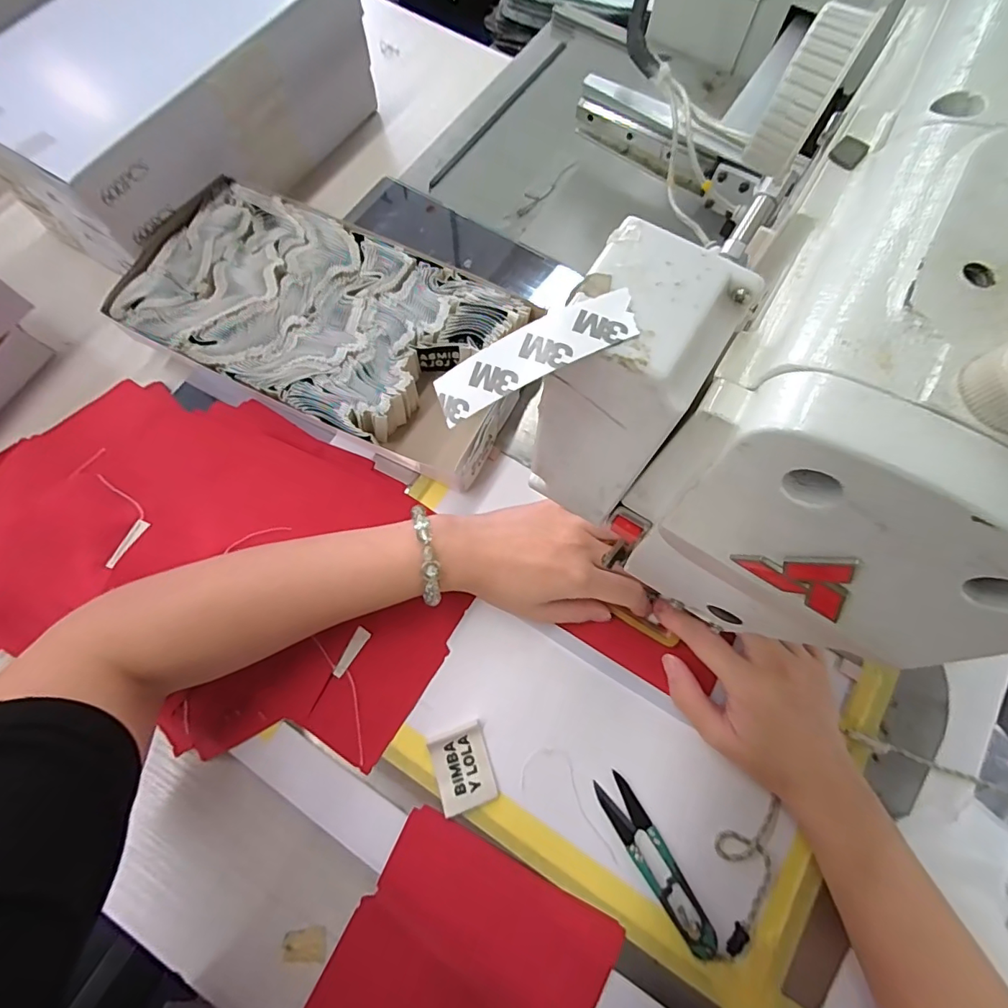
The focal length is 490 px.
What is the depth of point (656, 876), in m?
0.299
